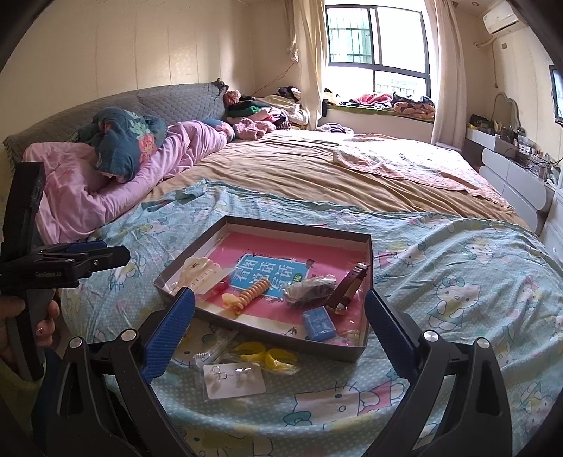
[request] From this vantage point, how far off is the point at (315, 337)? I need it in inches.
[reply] 8.7 inches
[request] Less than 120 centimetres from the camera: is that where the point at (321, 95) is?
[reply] No
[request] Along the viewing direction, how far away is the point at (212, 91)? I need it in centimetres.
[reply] 178.2 centimetres
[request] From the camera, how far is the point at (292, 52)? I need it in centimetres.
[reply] 205.8 centimetres
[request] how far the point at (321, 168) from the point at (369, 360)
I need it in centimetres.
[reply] 70.9 centimetres
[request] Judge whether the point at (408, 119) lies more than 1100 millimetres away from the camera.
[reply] Yes
